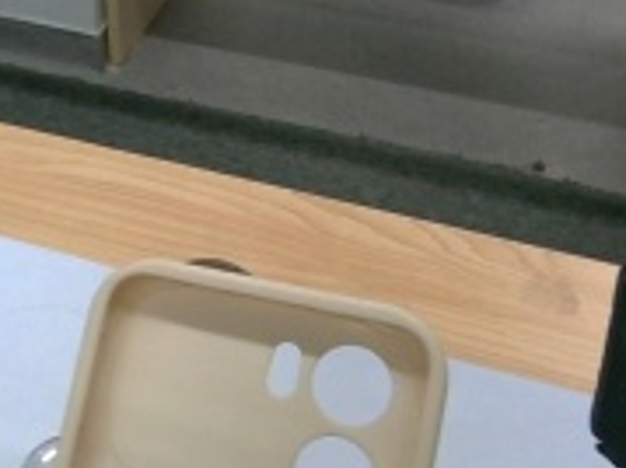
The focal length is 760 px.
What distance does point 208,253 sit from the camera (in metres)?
0.353

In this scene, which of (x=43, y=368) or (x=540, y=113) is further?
(x=540, y=113)

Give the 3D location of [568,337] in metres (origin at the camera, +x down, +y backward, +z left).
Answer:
(0.044, -0.344, -0.106)

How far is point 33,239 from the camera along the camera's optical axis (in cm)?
34.6

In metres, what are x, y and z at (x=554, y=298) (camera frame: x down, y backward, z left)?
(0.029, -0.361, -0.105)

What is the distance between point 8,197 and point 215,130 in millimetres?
1099

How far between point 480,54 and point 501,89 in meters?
0.132

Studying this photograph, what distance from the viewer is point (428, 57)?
171.8 centimetres

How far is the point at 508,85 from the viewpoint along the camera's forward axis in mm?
1667

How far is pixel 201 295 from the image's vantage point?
17.6 cm

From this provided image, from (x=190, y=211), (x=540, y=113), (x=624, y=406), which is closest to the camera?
(x=624, y=406)

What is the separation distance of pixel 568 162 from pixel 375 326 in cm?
140.9

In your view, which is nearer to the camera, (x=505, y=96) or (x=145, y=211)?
(x=145, y=211)

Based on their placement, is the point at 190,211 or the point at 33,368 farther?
the point at 190,211

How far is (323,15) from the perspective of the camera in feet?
5.925

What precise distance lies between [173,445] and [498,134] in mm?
1441

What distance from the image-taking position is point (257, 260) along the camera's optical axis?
0.351 m

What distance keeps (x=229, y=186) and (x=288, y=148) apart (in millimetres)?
1054

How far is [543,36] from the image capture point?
1835 mm

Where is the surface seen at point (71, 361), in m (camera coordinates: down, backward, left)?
(0.048, -0.277, 0.091)

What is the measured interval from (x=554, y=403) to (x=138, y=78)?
138.2 cm

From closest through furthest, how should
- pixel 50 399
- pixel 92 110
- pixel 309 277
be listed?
1. pixel 50 399
2. pixel 309 277
3. pixel 92 110

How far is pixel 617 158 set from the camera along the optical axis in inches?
60.24
